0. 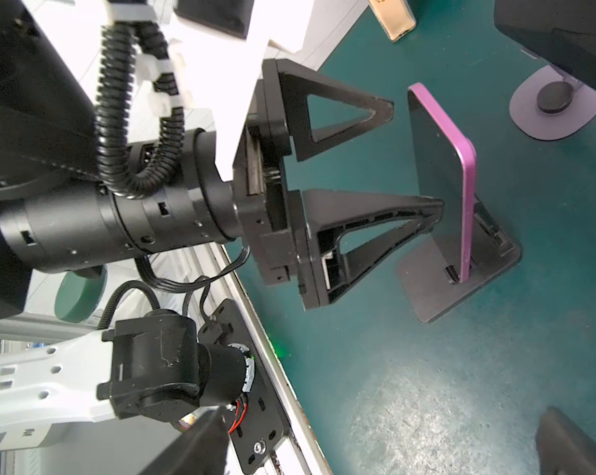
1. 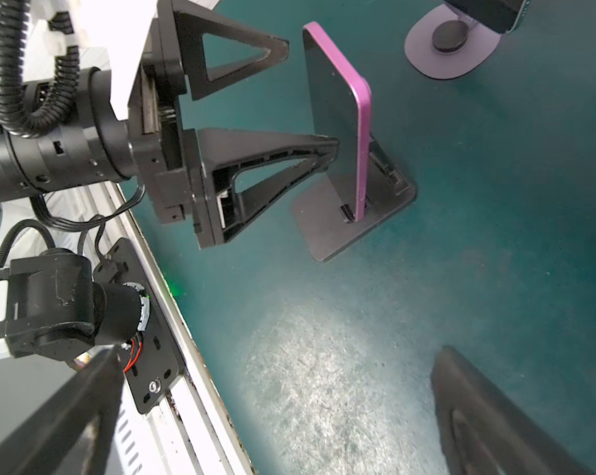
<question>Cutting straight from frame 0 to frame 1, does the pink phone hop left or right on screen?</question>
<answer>Left.</answer>
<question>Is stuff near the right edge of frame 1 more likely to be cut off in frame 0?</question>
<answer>Yes.</answer>
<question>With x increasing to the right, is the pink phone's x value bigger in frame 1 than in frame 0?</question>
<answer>No.</answer>
